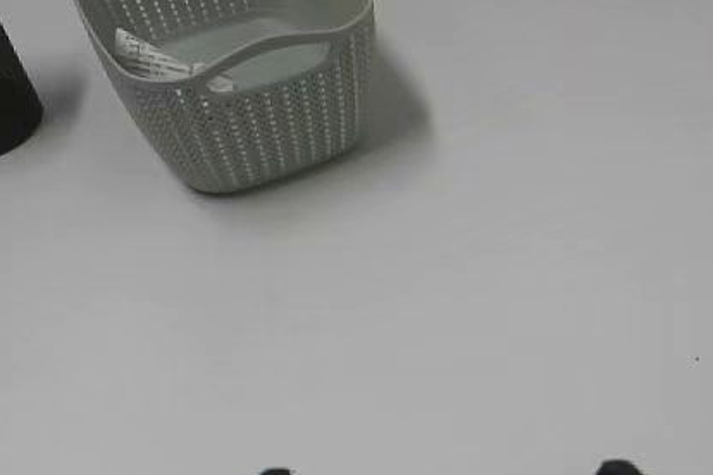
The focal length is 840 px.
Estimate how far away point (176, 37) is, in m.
0.60
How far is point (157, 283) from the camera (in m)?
0.46
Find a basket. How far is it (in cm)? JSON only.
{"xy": [233, 12], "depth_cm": 60.3}
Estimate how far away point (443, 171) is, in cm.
50.5
